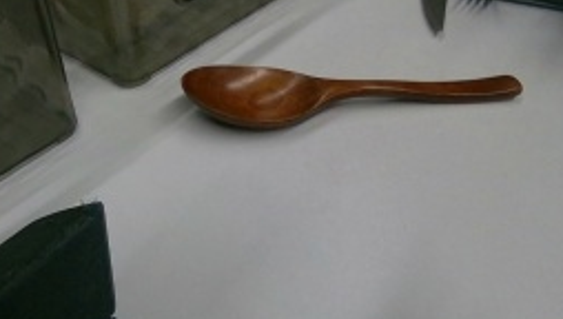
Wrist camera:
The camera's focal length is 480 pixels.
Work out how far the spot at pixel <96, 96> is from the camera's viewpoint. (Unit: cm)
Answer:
About 23.7 cm
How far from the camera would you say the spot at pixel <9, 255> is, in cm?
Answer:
About 7.1 cm
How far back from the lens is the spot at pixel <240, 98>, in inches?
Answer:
About 8.9 in
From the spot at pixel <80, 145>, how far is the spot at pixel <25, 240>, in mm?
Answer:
About 146 mm
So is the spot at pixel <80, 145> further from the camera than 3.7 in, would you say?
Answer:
Yes
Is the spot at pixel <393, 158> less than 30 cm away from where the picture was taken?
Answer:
Yes
